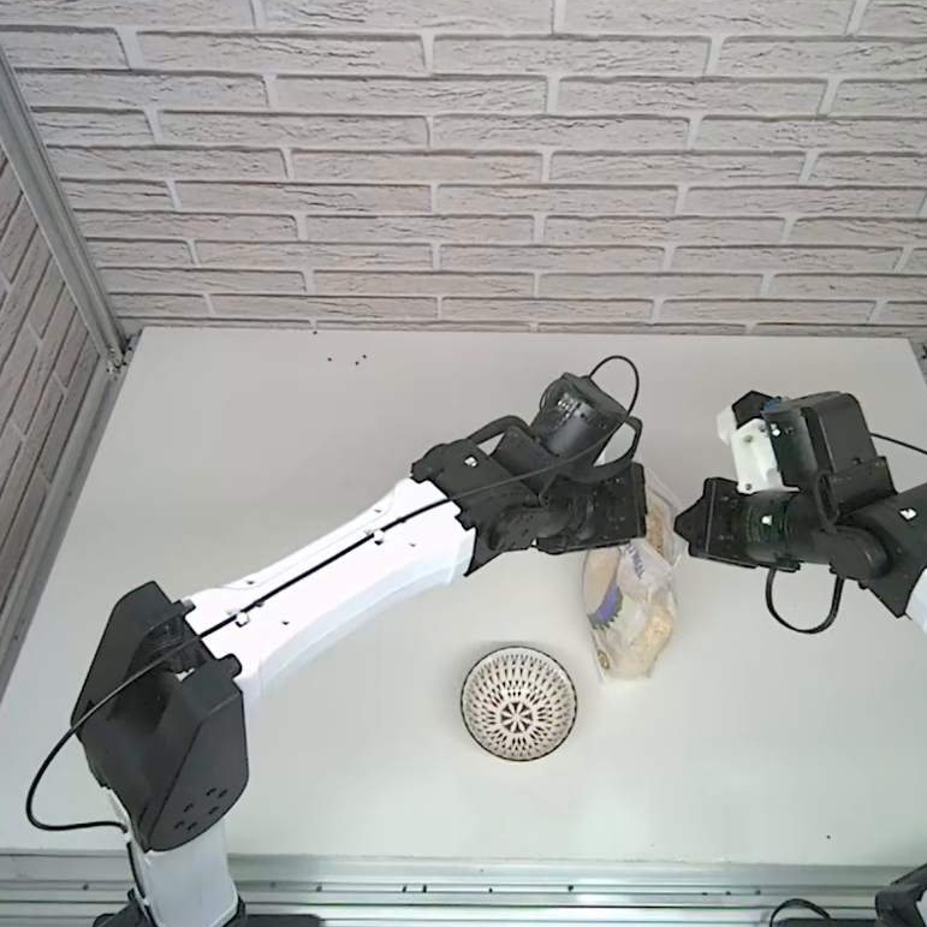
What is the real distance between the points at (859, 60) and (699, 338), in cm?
41.3
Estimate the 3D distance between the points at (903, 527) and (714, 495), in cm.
17.3
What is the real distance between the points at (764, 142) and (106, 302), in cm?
88.4
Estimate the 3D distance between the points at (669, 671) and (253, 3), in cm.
81.8
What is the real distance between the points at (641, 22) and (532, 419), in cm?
50.5
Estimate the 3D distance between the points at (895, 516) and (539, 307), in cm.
71.4
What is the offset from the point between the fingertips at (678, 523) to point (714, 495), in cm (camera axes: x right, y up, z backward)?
0.6, 3.4, 10.6
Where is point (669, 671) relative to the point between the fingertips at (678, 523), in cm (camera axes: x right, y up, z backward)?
1.3, -16.7, -10.6
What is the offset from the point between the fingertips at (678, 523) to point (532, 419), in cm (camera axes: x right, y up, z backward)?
-14.5, 9.5, 15.9
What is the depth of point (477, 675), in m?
0.87
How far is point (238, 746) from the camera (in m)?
0.47
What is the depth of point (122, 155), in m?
1.04
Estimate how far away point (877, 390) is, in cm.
120.4
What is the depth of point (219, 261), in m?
1.16
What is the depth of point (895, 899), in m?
0.67
